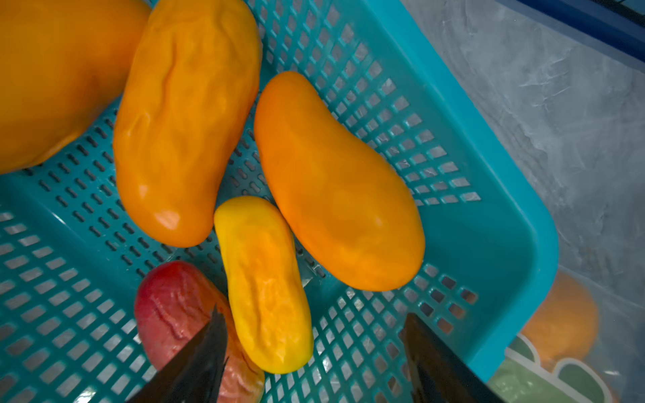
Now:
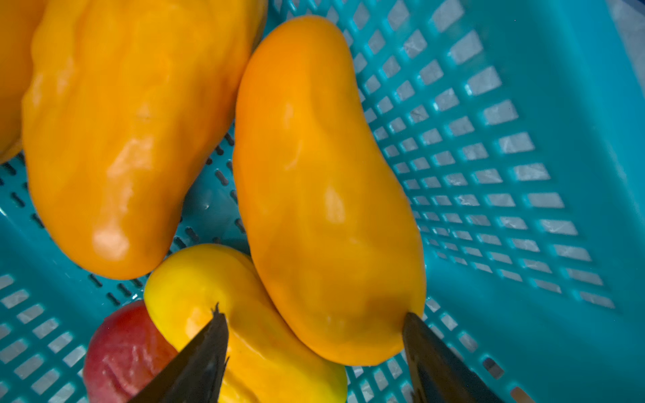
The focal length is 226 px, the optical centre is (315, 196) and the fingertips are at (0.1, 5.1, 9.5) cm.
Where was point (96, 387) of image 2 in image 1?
[144, 317]
